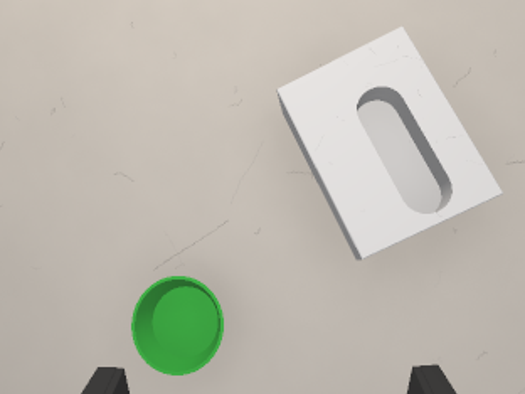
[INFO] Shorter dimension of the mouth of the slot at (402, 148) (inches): 1 in
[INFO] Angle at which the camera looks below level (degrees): 76 degrees
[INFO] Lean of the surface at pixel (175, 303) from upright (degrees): 90 degrees
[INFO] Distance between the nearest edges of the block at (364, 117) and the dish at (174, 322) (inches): 3 in
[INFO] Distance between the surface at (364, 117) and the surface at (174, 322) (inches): 6 in
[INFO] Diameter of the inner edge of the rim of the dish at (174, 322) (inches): 2 in
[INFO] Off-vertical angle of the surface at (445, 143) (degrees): 90 degrees
